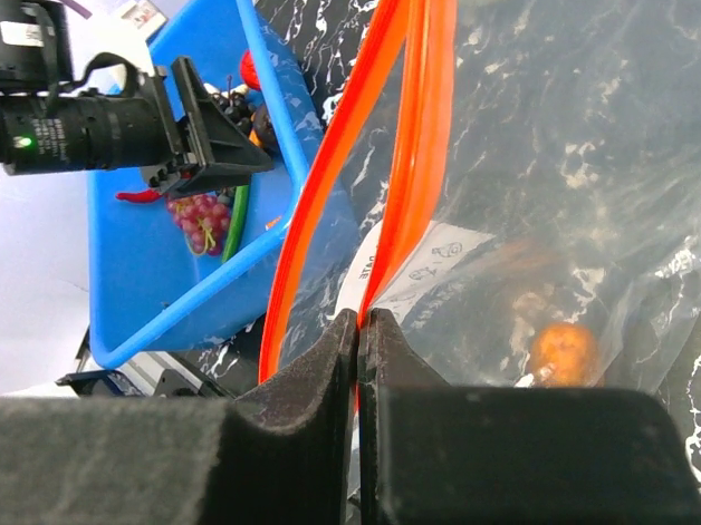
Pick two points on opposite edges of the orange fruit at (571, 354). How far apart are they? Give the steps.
True span: about 4.7 cm
Edges: (530, 354), (597, 354)
Span in pixels = 597 - 530 = 67 px
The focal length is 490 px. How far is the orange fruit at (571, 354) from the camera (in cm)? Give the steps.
Distance from the camera = focal length * true span / span in pixels = 490 * 4.7 / 67 = 34.4 cm
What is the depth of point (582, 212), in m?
0.382
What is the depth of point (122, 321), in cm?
50.4
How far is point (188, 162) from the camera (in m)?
0.389
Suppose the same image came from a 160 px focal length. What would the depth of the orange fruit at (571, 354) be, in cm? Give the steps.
Distance from the camera = focal length * true span / span in pixels = 160 * 4.7 / 67 = 11.2 cm
